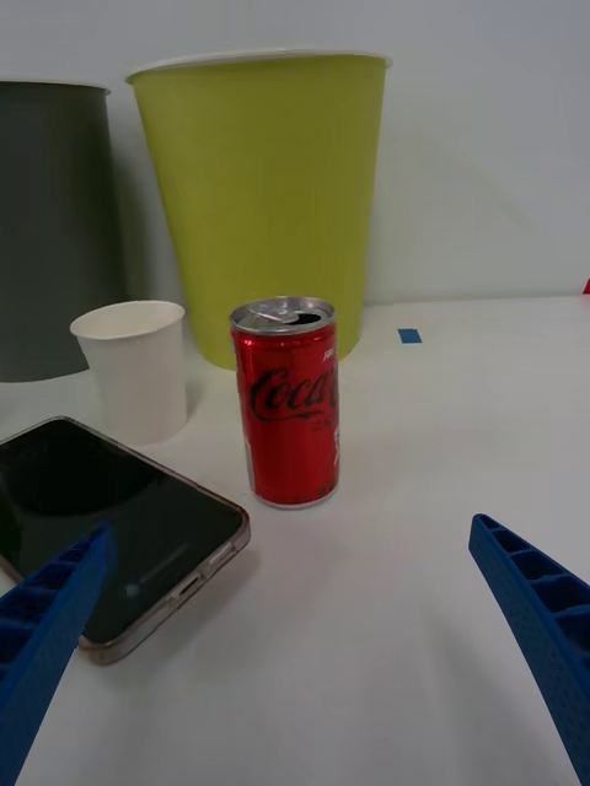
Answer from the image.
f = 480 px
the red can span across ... 1.9 inches
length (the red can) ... 4.4 inches
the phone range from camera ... 7.8 inches
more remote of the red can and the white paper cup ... The white paper cup
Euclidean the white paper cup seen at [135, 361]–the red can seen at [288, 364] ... 4.8 inches
